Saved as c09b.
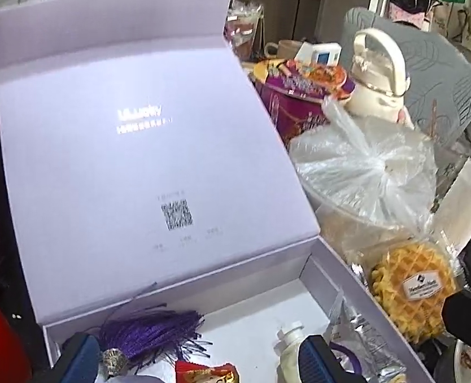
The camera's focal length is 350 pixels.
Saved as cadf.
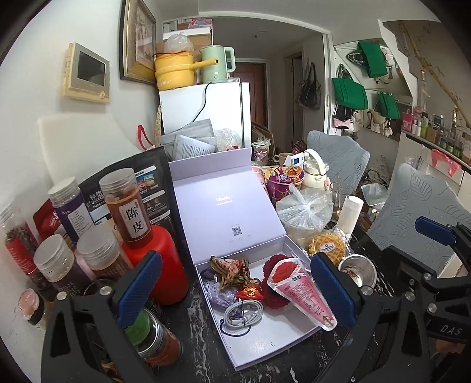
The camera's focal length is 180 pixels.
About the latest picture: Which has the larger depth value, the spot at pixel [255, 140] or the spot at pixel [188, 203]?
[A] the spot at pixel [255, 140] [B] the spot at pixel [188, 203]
[A] the spot at pixel [255, 140]
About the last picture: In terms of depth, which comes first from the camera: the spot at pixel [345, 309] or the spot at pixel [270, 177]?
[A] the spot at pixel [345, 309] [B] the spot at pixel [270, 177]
[A] the spot at pixel [345, 309]
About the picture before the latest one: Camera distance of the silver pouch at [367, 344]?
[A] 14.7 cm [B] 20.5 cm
[B] 20.5 cm
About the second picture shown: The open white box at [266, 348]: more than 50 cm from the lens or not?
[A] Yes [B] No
[B] No
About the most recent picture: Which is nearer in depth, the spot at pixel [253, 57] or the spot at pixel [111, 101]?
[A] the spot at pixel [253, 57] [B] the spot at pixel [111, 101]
[B] the spot at pixel [111, 101]
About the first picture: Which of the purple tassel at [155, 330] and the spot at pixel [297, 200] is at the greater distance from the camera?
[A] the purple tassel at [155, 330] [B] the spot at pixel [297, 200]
[B] the spot at pixel [297, 200]
